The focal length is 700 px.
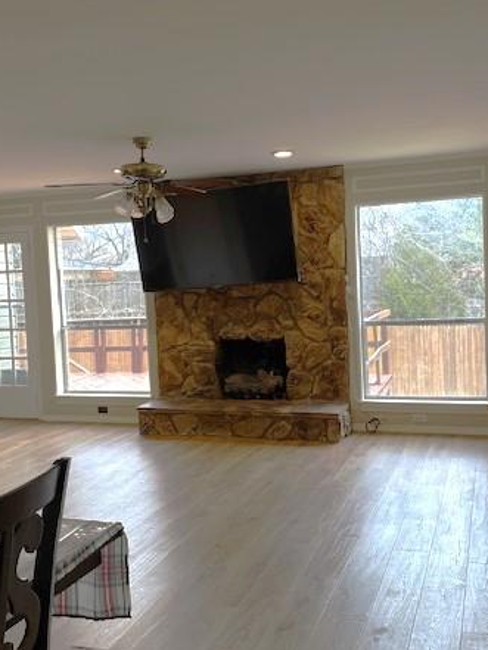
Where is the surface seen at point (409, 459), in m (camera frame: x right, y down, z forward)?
(1.31, 1.06, 5.56)

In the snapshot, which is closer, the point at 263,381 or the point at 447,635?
the point at 447,635

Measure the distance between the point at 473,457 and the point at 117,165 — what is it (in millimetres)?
3713

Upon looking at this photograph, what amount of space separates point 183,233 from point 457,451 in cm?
321

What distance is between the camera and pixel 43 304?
7.72 m

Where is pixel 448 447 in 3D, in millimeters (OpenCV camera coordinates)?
(1717, 1026, 5882)

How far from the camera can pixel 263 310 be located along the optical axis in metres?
6.88

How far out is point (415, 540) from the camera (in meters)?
3.88

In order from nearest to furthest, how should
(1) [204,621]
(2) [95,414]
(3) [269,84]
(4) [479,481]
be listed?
(1) [204,621]
(3) [269,84]
(4) [479,481]
(2) [95,414]

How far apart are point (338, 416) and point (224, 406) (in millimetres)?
1114

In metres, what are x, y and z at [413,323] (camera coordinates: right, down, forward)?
(1.58, -0.01, 6.54)

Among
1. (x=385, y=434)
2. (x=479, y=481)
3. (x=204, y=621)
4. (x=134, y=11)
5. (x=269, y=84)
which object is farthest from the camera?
(x=385, y=434)

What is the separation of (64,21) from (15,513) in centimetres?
201

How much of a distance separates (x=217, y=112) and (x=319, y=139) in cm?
119

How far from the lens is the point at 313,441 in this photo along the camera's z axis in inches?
245

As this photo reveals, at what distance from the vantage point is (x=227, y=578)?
3.50 m

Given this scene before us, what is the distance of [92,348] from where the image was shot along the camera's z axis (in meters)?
7.73

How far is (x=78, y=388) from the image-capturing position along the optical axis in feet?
25.6

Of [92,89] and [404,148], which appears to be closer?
[92,89]

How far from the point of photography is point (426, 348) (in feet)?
21.4

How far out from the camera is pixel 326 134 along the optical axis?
5000 mm

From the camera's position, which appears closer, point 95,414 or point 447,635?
point 447,635

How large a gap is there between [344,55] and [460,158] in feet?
11.0
